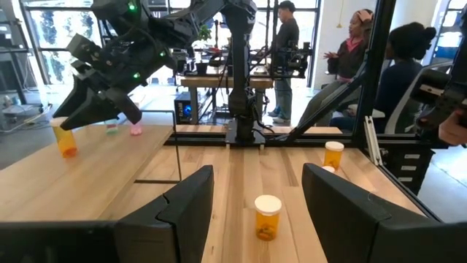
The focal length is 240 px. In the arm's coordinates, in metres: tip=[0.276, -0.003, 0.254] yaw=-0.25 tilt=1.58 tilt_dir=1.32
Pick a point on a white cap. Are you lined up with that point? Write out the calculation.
White cap: at (268, 204)
Going straight down, the gripper lands: below the picture
Offset right in the picture ≈ 0.046 m
Offset up in the picture ≈ 0.243 m
Picture right, in the arm's axes = (cos(yaw), sin(yaw)) = (cos(-0.25), sin(-0.25)) = (0.969, -0.247)
Picture up, in the arm's axes = (-sin(yaw), cos(yaw)) = (0.247, 0.969)
Move = offset right × picture right + offset up × picture up = 0.046 × (0.969, -0.247) + 0.243 × (0.247, 0.969) = (0.105, 0.224) m
Target = tip + move = (0.276, -0.003) + (0.105, 0.224) = (0.381, 0.221) m
Length of the move = √(0.105² + 0.224²) = 0.247 m
Lined up (within 0.02 m)? 0.247 ≥ 0.02, so no
